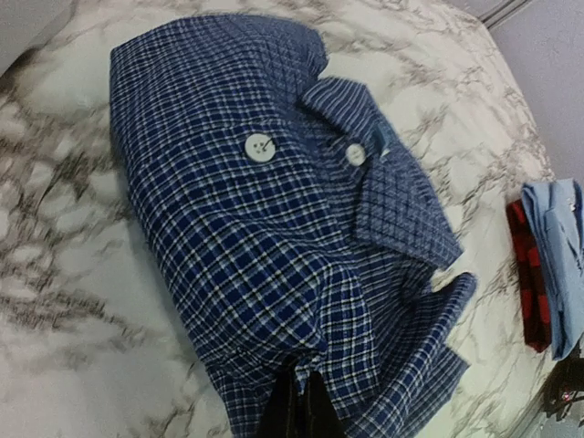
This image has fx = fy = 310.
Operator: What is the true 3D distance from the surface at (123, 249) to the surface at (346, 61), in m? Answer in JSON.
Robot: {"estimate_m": 0.26}
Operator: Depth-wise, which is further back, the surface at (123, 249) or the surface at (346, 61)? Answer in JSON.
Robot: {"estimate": "surface at (346, 61)"}
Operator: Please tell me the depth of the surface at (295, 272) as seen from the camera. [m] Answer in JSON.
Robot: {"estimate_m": 0.10}
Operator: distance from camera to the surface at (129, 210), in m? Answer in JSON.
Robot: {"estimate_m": 0.17}
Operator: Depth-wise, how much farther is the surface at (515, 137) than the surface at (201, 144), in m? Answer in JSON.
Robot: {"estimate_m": 0.30}
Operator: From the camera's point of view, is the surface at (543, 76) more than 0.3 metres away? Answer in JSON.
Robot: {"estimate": true}
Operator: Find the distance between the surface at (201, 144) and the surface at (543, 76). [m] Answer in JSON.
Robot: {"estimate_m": 0.77}
